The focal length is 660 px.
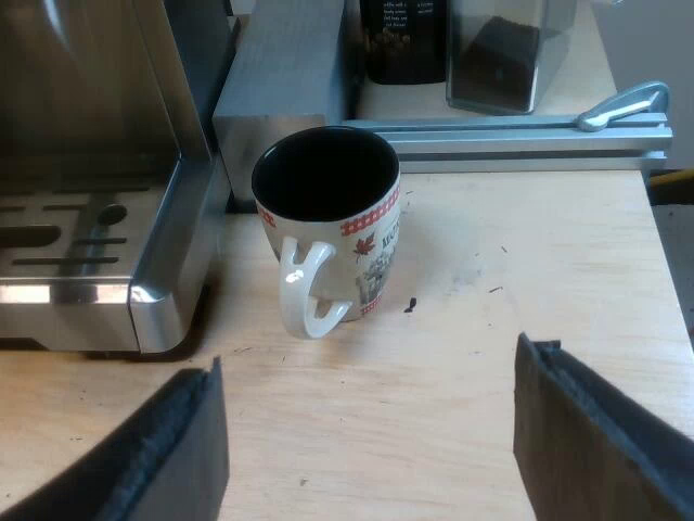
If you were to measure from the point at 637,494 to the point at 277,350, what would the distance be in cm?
34.5

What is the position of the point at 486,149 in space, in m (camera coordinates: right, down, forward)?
(0.097, -0.092, 0.496)

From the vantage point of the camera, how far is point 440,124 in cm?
51.2

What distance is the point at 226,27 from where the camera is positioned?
0.504 m

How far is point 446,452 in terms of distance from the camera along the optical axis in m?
0.353

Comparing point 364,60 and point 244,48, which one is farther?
point 364,60

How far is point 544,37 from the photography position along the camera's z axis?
0.520m

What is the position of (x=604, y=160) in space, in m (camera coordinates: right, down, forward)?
(0.182, -0.083, 0.491)

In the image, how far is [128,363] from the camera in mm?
415

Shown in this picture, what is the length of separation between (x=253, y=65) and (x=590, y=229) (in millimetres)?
268

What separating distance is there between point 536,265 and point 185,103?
0.250 m

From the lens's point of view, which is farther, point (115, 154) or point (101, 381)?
point (115, 154)

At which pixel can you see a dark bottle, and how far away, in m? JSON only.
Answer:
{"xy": [403, 38], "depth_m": 0.561}

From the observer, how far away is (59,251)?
39.9 centimetres

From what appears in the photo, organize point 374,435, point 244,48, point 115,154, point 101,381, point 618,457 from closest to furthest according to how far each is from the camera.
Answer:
point 618,457 < point 374,435 < point 101,381 < point 115,154 < point 244,48

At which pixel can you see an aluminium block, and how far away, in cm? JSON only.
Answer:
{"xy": [277, 76], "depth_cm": 47.4}

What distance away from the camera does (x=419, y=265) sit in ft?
1.476

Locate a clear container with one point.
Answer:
[499, 54]

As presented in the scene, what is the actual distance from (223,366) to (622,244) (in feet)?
0.894

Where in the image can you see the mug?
(336, 217)

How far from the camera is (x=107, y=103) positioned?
1.408 feet

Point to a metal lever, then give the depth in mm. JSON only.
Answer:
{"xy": [624, 105], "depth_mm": 479}
